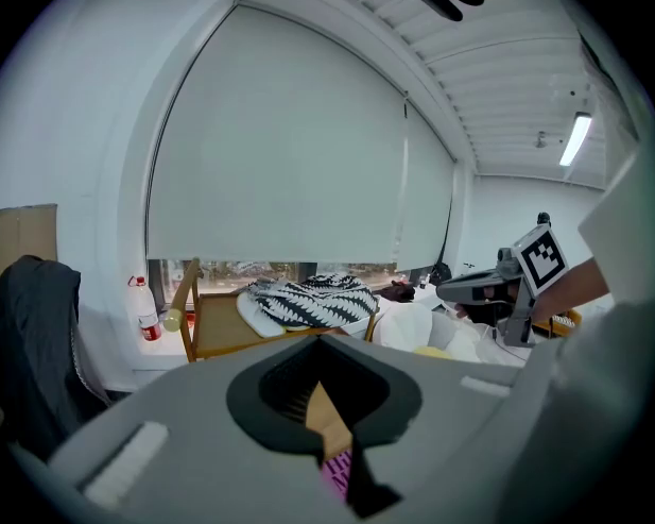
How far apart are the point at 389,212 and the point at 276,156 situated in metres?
0.978

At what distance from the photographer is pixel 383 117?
1.025 metres

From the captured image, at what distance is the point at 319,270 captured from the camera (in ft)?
4.021

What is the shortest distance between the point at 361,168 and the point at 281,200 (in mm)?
629

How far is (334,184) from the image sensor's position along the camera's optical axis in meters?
0.923

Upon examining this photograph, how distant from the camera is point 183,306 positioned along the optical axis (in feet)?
0.753

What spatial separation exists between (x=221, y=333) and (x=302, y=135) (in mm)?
973

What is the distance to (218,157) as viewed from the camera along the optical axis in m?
0.545

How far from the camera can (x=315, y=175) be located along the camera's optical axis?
840 millimetres

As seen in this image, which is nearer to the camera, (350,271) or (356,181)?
(356,181)

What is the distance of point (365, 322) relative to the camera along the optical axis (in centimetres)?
107.3

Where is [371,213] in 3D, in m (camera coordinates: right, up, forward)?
(0.329, 0.366, 1.158)

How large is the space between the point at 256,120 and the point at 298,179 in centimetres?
37.7

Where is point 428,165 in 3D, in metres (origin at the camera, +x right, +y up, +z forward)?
(1.211, 1.130, 1.561)

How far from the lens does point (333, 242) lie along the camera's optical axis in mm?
1021

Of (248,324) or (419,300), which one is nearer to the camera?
(248,324)
